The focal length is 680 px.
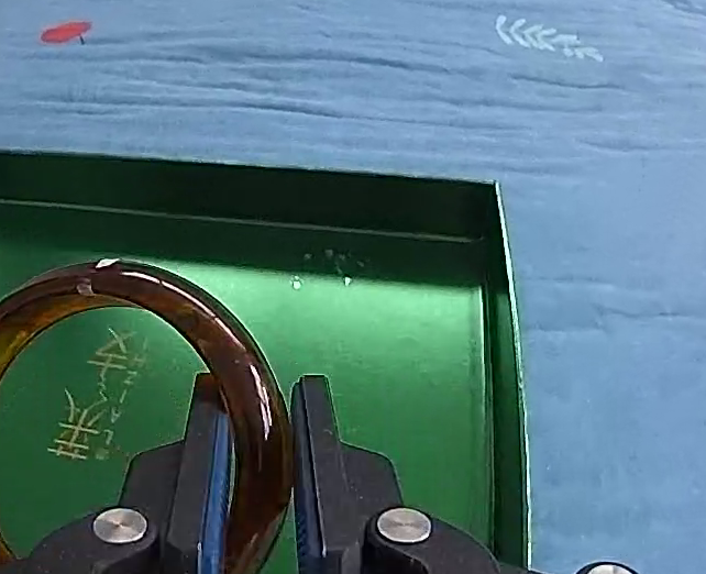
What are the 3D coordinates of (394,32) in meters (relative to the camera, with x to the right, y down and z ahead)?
(0.035, -0.193, 0.492)

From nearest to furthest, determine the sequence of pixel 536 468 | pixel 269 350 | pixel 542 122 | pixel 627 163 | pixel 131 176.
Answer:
pixel 536 468 < pixel 269 350 < pixel 131 176 < pixel 627 163 < pixel 542 122

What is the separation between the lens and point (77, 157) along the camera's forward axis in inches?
11.74

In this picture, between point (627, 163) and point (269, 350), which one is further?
point (627, 163)

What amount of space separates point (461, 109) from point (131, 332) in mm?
252

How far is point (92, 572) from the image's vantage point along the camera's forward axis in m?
0.07

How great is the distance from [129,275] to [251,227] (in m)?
0.19

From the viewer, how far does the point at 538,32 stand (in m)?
0.51

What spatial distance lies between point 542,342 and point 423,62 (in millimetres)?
259

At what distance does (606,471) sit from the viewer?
8.91 inches

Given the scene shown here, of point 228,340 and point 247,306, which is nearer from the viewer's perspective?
point 228,340

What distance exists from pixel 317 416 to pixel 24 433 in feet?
0.54

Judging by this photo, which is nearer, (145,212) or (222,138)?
(145,212)

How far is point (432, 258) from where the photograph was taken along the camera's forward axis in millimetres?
301

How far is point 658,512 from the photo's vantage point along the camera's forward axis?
214 millimetres

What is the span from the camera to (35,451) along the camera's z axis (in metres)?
0.22

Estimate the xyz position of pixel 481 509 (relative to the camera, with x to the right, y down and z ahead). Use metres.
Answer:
(0.044, 0.074, 0.215)

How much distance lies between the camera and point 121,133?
14.67 inches

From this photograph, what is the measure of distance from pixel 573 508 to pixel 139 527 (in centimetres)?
18.0

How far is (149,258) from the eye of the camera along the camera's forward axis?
0.30m

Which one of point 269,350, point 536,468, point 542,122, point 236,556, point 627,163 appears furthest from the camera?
point 542,122

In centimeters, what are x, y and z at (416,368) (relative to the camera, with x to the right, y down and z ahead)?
(2.4, 3.1, 25.9)
